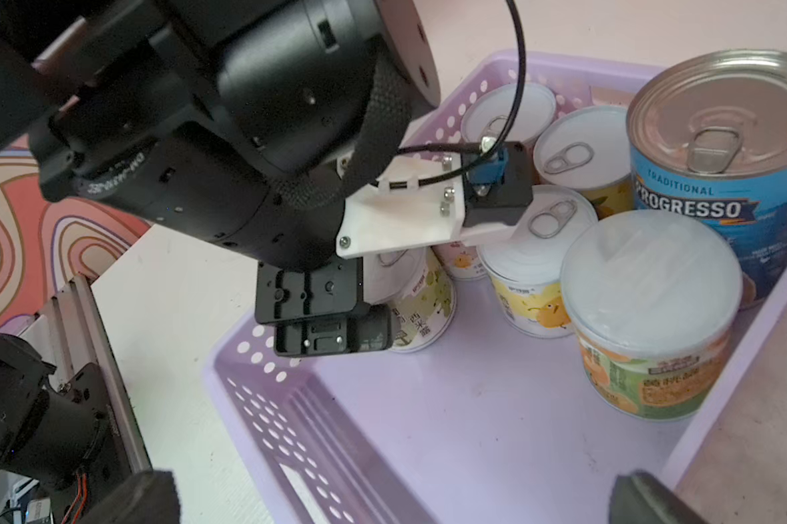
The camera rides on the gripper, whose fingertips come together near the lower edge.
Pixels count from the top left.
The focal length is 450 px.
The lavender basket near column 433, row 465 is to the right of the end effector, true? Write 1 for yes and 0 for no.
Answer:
1
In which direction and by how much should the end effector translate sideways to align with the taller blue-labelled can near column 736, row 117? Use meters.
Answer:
That's 0.165 meters to the right.
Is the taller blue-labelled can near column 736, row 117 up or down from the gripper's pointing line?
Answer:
Go up.
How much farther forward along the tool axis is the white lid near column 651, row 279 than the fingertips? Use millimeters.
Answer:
124 millimeters from the fingertips.
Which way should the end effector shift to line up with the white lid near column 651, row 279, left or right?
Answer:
Right for the white lid near column 651, row 279.
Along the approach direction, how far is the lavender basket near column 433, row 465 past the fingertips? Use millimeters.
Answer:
138 millimeters.
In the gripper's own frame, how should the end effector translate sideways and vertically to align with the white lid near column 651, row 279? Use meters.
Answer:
The alignment correction needed for the white lid near column 651, row 279 in the gripper's own frame is 0.119 meters to the right and 0.023 meters down.
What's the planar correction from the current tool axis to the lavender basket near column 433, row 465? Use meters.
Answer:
Go 0.019 meters to the right and 0.163 meters down.
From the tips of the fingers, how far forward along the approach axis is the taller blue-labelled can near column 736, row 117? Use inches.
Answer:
Estimated 6.4 inches.
